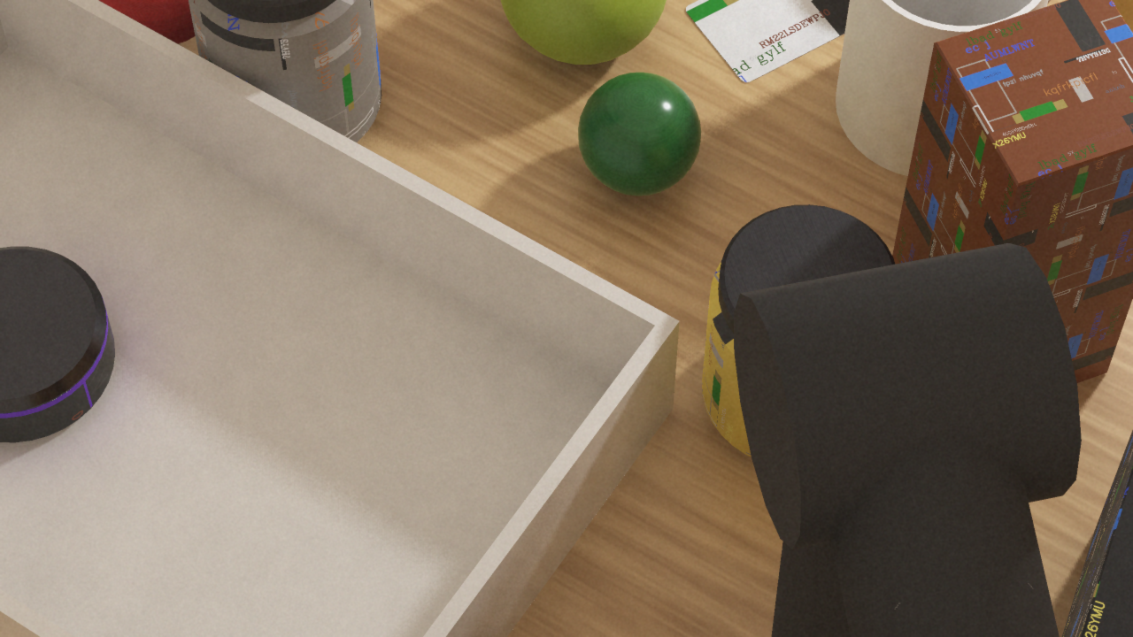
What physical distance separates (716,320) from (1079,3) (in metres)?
0.20

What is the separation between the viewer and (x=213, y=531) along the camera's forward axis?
1.15 metres

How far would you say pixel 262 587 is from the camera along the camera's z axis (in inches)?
44.70

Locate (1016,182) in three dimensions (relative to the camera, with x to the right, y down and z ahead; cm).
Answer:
(17.2, -5.2, 101.9)

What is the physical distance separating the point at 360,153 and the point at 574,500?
18.2 centimetres

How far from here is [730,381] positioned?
3.700ft

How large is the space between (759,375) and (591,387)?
21.03 inches

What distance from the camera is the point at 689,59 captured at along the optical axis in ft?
4.21

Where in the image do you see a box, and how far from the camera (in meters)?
[1035, 161], 1.023 meters

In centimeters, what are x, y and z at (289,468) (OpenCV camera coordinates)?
(-12.1, 6.5, 116.5)

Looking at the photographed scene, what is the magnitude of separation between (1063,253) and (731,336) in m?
0.14

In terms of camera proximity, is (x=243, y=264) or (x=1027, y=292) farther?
(x=243, y=264)

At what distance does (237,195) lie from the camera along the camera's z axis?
1.24 metres

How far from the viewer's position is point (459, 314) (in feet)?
3.96

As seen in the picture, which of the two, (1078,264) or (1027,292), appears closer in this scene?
(1027,292)

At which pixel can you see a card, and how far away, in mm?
[767,30], 1293 mm

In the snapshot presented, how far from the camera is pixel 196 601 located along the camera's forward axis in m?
1.13

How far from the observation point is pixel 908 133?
122.2 cm

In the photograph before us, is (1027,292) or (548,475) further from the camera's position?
(548,475)
